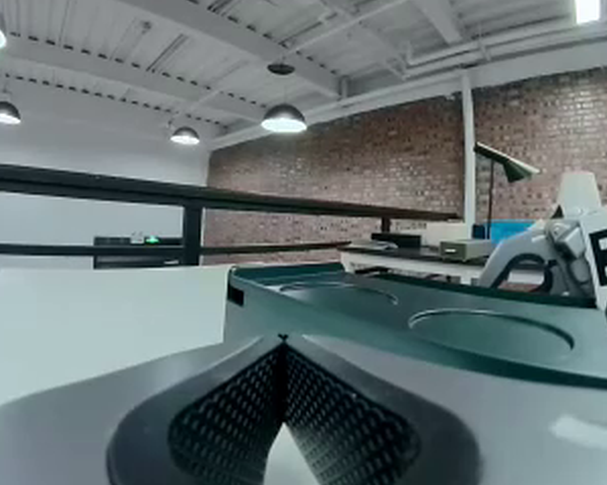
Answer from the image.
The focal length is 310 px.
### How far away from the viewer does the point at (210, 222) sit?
493 centimeters

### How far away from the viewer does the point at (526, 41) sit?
201 centimeters

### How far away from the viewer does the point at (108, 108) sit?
370 centimeters

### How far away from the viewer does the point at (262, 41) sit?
251 centimeters

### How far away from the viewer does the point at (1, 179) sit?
59 centimeters

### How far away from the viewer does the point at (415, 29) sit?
240 centimeters

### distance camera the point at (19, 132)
297 centimeters

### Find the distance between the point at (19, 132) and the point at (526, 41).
592 centimeters

